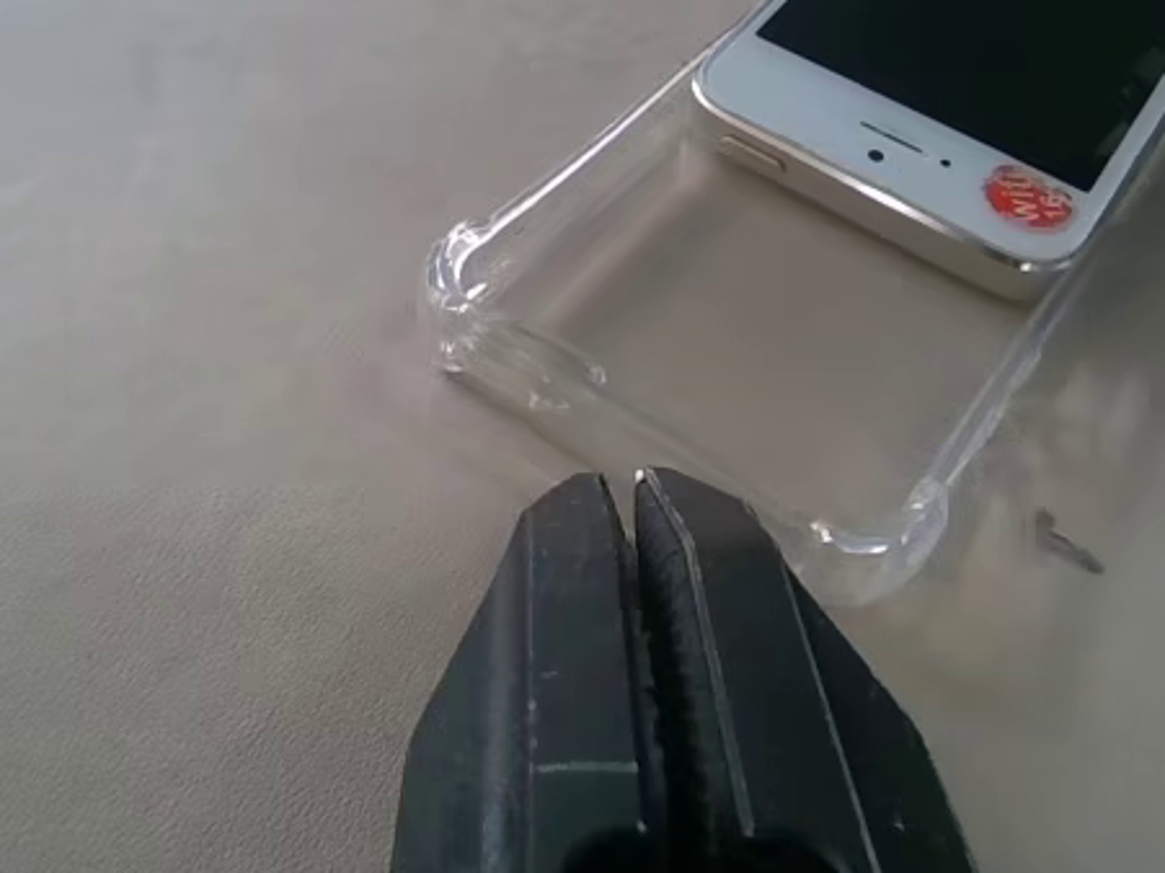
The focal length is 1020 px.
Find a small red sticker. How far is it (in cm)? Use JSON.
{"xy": [1021, 197], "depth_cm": 12.2}
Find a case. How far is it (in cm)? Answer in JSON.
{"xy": [659, 303], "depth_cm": 12.5}
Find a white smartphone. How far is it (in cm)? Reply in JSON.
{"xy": [910, 89], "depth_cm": 13.1}
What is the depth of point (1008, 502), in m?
0.111
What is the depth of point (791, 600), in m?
0.072
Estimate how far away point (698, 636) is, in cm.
6.9
